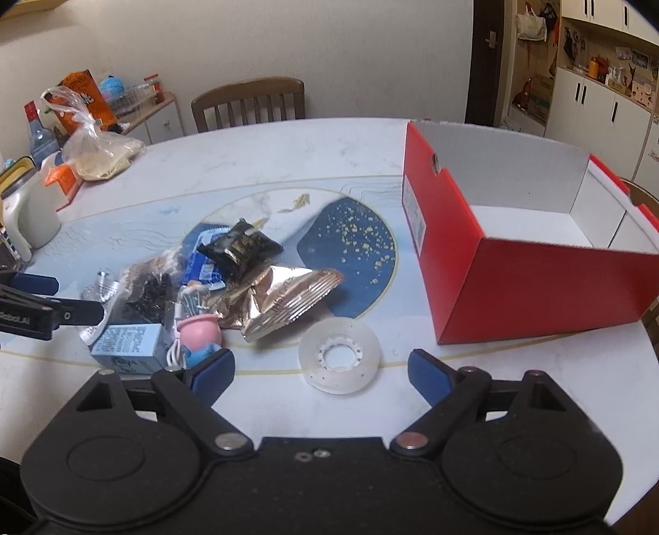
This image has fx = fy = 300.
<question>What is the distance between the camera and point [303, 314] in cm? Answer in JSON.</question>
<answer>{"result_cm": 24.4}</answer>
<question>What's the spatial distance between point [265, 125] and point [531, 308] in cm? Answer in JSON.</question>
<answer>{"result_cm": 60.5}</answer>
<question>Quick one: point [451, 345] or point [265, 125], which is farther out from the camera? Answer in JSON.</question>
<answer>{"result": "point [265, 125]"}</answer>
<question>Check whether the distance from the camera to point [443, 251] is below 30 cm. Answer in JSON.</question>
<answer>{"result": true}</answer>
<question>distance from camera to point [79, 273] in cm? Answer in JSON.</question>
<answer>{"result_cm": 27.9}</answer>
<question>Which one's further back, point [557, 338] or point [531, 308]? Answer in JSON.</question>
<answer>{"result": "point [557, 338]"}</answer>
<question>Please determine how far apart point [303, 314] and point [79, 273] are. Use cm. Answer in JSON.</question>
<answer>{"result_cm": 28.4}</answer>
